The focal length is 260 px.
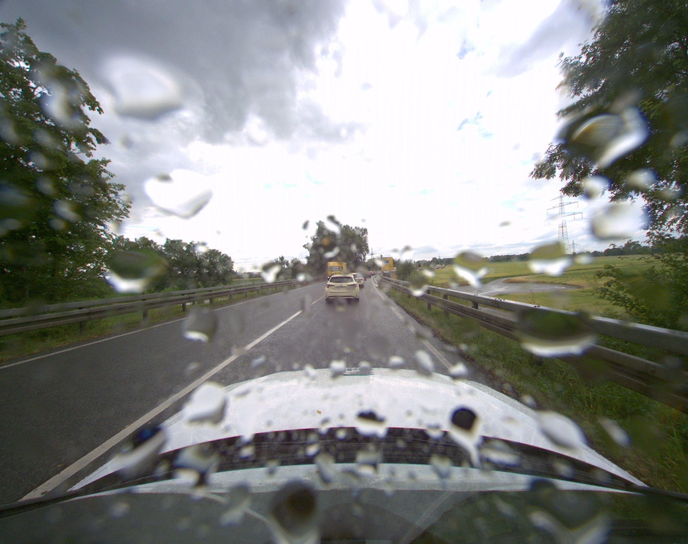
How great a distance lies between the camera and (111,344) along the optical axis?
5.80 meters

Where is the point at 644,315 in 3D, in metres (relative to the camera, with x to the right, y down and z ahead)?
(4.64, 0.69, 4.04)

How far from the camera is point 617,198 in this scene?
6.79 meters

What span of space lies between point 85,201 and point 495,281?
8189 cm

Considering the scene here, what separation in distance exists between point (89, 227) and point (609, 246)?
1281 centimetres

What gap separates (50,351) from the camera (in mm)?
5348

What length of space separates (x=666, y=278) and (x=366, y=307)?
27.8ft

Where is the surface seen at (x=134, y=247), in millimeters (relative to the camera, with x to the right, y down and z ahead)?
(-48141, -4975, 57846)

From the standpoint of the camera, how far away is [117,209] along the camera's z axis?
1335 centimetres

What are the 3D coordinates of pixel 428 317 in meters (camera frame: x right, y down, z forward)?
(2.47, 1.44, 7.96)

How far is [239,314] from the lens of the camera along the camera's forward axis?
962 cm

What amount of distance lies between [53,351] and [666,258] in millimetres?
10492

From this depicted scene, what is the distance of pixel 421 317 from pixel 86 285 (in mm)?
13176

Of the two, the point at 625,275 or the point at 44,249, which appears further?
the point at 44,249

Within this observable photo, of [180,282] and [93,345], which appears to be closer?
[93,345]

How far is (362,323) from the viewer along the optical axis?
24.9ft

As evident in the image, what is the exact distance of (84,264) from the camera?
10.6 metres

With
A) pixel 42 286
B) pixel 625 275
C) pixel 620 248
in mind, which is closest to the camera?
pixel 620 248

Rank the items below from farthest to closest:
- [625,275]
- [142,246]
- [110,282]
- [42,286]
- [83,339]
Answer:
[142,246] > [110,282] > [42,286] > [83,339] > [625,275]

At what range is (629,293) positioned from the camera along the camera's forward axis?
12.4ft

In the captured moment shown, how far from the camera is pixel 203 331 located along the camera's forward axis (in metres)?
6.93

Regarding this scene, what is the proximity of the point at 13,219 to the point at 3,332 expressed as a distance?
3.32 meters

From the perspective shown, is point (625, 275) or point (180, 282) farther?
point (180, 282)
